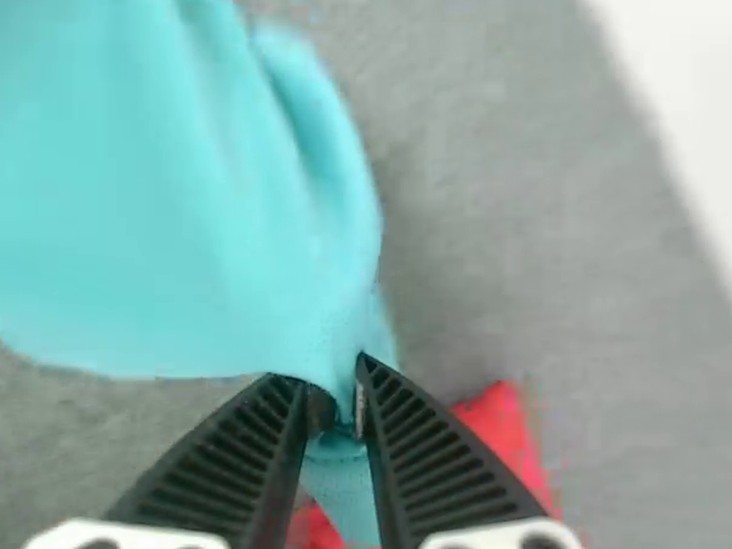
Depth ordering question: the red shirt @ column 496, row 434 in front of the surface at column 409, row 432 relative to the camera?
Nope
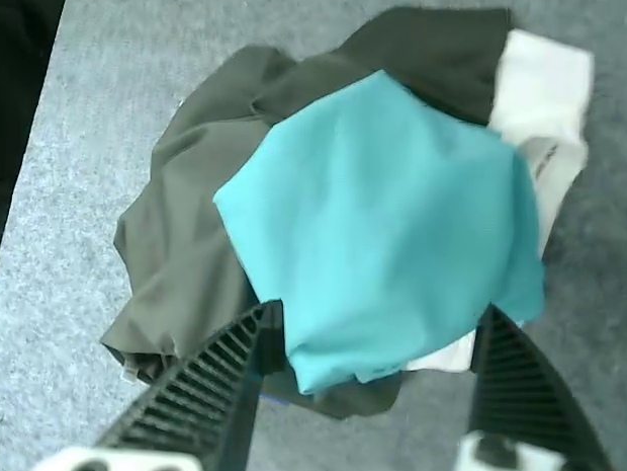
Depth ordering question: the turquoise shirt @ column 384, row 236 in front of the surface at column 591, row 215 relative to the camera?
Yep
